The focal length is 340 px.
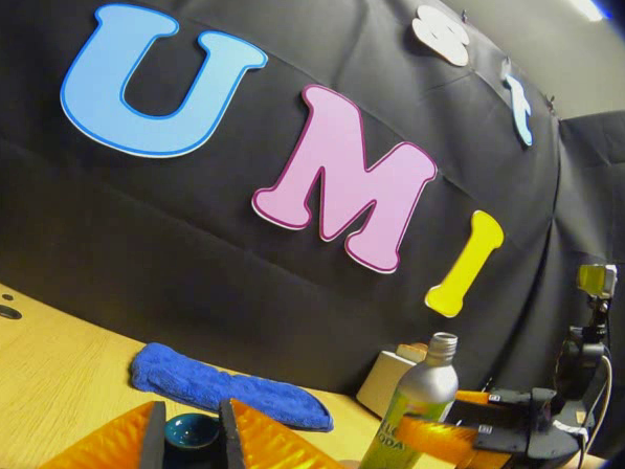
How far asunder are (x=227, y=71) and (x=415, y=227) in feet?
1.694

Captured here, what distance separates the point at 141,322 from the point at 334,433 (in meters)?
0.404

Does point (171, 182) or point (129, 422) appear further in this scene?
point (171, 182)

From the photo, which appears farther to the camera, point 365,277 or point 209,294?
point 365,277

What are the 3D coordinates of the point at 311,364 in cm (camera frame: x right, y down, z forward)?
(1.4, 30.2, 65.3)

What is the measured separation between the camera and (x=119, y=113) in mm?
452

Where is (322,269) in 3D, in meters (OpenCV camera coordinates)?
(0.021, 0.074, 0.634)

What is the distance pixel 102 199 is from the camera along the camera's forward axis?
465 millimetres

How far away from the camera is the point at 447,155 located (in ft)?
2.510

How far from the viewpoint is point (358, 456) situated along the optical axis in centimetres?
39.3

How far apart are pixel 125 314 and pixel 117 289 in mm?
55

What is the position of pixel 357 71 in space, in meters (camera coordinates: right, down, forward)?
(0.132, -0.402, 0.670)

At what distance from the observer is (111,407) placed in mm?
270

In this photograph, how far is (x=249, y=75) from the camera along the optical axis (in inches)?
22.17

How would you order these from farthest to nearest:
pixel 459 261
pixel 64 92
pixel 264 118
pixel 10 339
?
pixel 459 261, pixel 264 118, pixel 64 92, pixel 10 339

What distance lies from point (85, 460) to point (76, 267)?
1.701 ft

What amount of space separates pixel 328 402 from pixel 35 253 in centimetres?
66.4

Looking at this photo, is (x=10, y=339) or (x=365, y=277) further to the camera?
(x=365, y=277)

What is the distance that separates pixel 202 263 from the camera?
0.544 metres

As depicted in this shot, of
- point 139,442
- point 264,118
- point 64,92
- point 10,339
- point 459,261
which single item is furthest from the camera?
point 459,261

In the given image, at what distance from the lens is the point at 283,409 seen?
434 millimetres

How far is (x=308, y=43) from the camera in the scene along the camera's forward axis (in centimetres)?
61.9

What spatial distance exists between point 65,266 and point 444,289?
0.808 m
